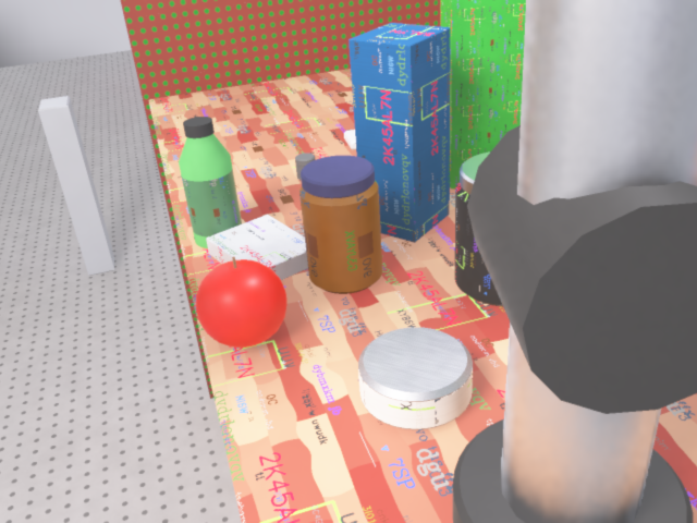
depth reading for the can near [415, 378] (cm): 49.6
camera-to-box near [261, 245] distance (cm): 71.2
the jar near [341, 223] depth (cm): 61.6
